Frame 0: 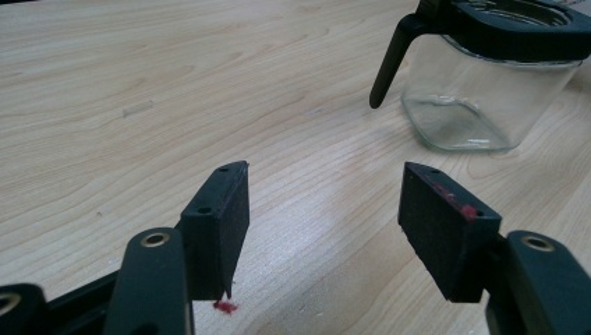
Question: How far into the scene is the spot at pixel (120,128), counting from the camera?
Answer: roughly 0.200 m

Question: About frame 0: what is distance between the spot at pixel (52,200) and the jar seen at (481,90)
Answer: roughly 0.242 m

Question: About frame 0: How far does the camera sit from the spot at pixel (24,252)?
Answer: roughly 0.136 m

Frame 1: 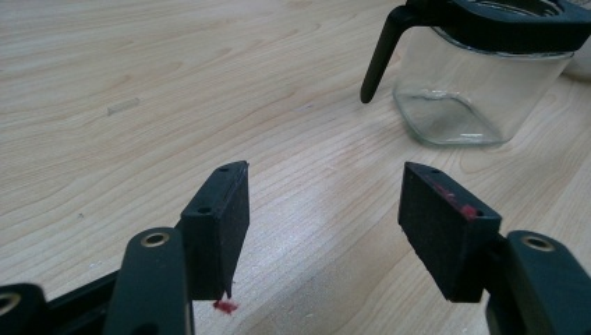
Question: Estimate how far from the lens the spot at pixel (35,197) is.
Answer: roughly 0.152 m

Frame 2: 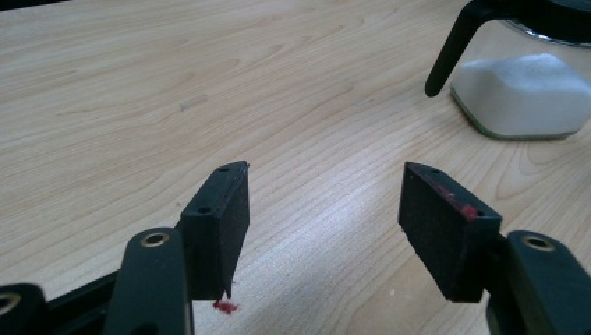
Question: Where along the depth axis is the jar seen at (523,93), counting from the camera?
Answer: roughly 0.177 m

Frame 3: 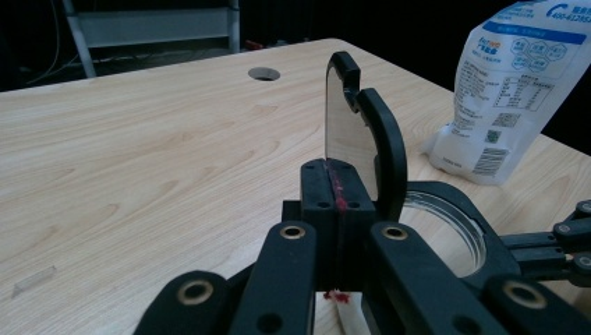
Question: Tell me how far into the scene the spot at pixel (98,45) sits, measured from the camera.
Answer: roughly 1.340 m

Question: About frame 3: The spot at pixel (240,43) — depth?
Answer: roughly 1.692 m

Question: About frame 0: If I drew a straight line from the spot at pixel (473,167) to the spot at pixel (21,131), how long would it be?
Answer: roughly 0.291 m

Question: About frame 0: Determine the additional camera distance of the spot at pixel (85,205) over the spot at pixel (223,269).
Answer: roughly 0.082 m

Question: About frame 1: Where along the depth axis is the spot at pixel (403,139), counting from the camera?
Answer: roughly 0.205 m

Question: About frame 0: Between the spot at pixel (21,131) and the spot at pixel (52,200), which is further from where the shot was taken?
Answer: the spot at pixel (21,131)

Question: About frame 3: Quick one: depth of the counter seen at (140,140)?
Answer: roughly 0.310 m

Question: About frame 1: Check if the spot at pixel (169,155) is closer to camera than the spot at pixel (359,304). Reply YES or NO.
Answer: NO

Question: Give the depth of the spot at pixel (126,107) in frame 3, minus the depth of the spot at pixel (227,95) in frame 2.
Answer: 0.121 m

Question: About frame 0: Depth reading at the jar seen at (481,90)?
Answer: roughly 0.173 m

